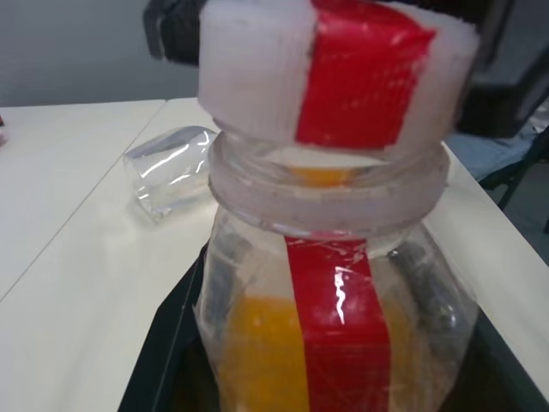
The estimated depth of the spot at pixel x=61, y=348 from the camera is 213 mm.
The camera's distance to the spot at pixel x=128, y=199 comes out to 347 mm.
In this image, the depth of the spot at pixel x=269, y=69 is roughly 69 mm.
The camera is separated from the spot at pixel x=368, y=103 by 68 mm.
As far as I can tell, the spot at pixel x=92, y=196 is 357 mm from the camera.
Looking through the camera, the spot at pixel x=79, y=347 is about 213 mm away.
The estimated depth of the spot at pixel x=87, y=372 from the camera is 198 mm.
